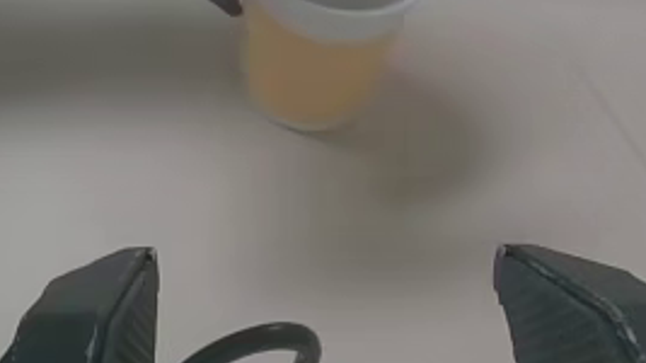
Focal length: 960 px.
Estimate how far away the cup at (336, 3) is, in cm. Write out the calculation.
Actual span ≈ 6.2 cm
Edge pixels: (245, 3), (414, 3)
Apparent span = 414 − 245 = 169 px
Distance = focal length × actual span / apparent span = 960 × 6.2 / 169 = 35.2 cm
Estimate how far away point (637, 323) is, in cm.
7.5
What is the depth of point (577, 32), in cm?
45.1
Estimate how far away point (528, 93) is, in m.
0.429
